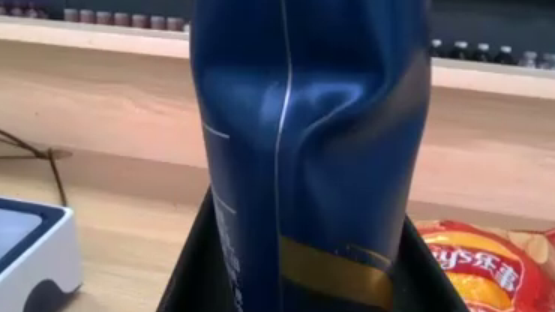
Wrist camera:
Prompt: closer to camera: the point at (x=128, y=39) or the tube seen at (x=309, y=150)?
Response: Of the point at (x=128, y=39) and the tube seen at (x=309, y=150), the one in front from the camera's view is the tube seen at (x=309, y=150).

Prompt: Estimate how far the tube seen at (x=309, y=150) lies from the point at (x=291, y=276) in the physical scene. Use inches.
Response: The direct distance between the point at (x=291, y=276) and the tube seen at (x=309, y=150) works out to 0.8 in.

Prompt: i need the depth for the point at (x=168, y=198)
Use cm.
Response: The point at (x=168, y=198) has a depth from the camera of 57.2 cm.

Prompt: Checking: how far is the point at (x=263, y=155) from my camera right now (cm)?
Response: Along the camera's viewing axis, the point at (x=263, y=155) is 6.0 cm out.

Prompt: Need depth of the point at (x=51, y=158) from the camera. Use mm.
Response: Looking through the camera, the point at (x=51, y=158) is about 660 mm away.

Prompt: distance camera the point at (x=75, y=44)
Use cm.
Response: The depth of the point at (x=75, y=44) is 56.4 cm.

